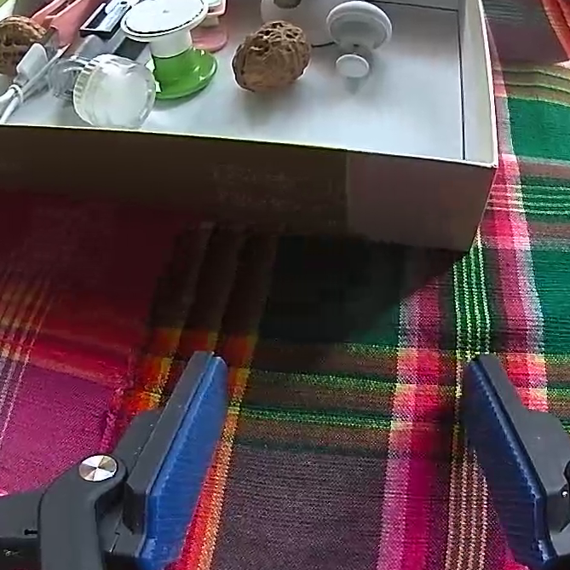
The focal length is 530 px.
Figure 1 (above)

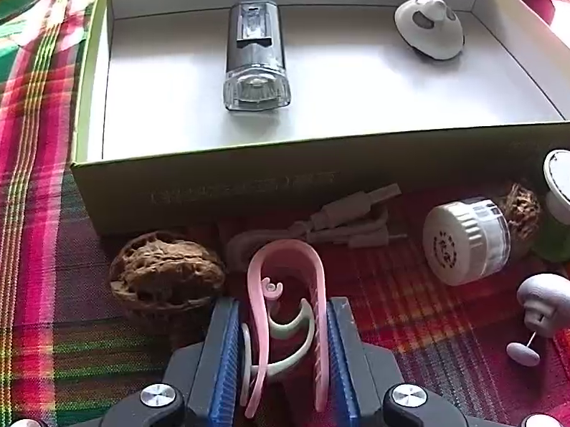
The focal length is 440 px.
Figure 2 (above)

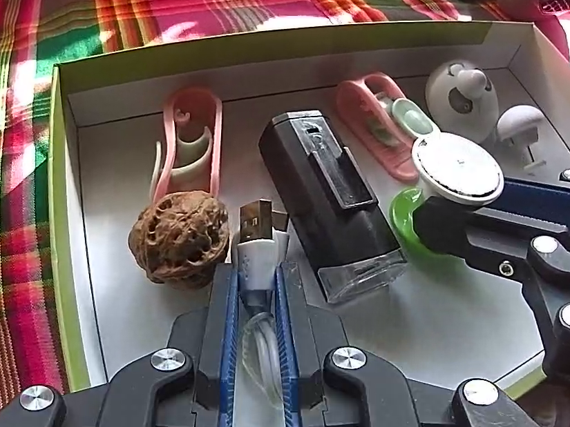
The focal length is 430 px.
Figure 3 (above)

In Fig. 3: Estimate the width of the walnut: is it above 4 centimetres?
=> no
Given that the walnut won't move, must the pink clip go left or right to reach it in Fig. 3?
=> left
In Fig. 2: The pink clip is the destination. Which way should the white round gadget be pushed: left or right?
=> left
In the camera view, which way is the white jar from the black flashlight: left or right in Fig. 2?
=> right
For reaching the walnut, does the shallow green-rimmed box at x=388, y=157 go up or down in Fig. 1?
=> up
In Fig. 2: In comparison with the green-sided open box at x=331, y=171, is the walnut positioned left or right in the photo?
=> left
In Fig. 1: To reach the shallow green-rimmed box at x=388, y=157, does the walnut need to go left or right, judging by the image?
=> right
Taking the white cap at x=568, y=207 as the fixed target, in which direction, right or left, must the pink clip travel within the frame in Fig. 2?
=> right
